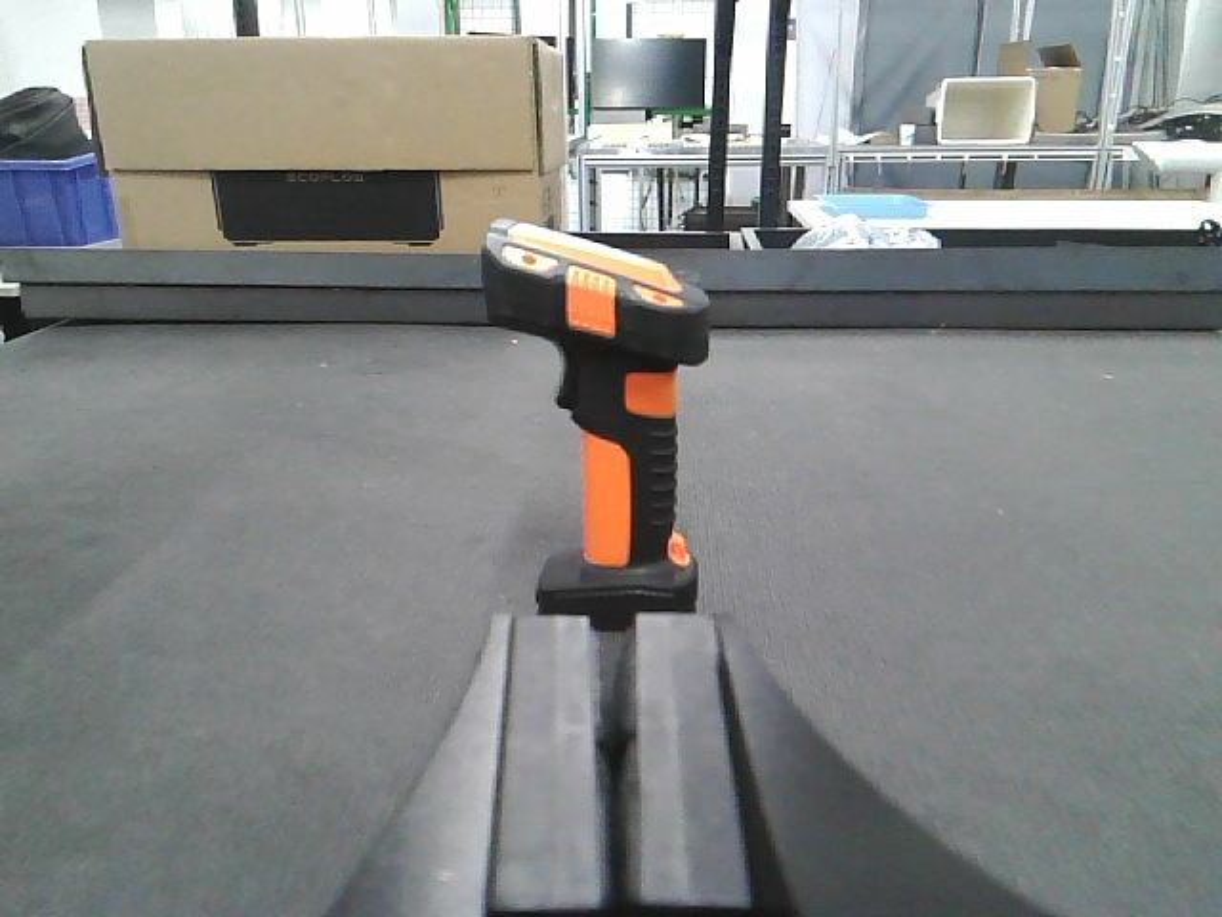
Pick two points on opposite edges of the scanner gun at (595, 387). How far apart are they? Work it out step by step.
Physical size ≈ 16.7 cm
Endpoints: (595, 243), (595, 610)
Size in pixels = 610 - 243 = 367 px
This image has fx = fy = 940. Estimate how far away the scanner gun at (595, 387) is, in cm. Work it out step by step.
Depth = focal length · physical size / size in pixels = 940 · 16.7 / 367 = 42.8 cm
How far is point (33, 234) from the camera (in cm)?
169.1
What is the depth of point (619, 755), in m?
0.09
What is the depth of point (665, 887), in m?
0.08
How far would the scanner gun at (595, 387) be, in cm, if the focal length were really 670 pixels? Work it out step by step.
Depth = focal length · physical size / size in pixels = 670 · 16.7 / 367 = 30.5 cm
